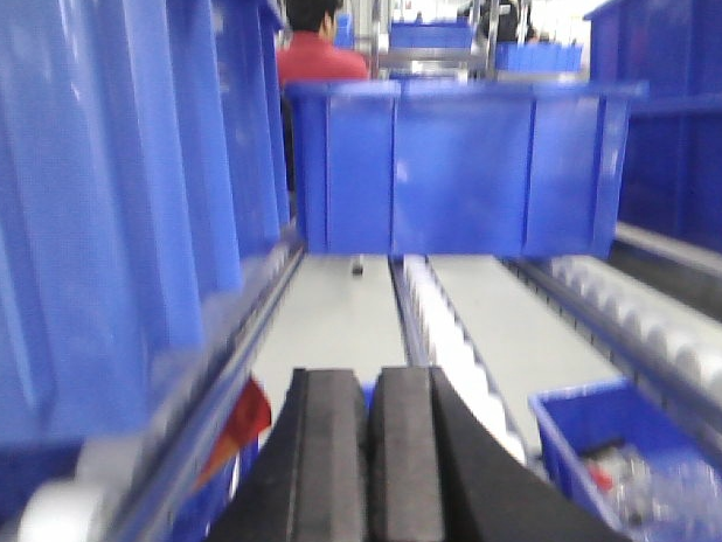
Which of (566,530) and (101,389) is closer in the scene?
(566,530)

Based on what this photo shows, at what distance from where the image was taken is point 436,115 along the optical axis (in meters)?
0.564

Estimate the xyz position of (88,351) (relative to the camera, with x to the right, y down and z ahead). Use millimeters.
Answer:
(-98, 29, 211)

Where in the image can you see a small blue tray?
(570, 445)

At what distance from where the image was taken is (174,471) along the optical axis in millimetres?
277

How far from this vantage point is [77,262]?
201 mm

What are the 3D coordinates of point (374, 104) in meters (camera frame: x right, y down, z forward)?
(0.013, -0.163, 0.564)

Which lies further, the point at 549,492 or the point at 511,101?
the point at 511,101

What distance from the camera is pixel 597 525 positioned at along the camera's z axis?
6.8cm

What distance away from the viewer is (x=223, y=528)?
0.072 metres

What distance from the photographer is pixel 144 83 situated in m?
0.214

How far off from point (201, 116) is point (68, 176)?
125 millimetres

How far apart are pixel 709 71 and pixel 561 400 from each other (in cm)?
63.1

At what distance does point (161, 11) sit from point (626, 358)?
1.264ft

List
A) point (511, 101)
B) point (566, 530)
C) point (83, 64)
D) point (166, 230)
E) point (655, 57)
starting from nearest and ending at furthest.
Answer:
1. point (566, 530)
2. point (83, 64)
3. point (166, 230)
4. point (511, 101)
5. point (655, 57)

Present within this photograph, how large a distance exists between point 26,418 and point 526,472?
195 mm

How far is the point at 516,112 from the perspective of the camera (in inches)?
22.19

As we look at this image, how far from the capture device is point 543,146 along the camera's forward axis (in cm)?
57.4
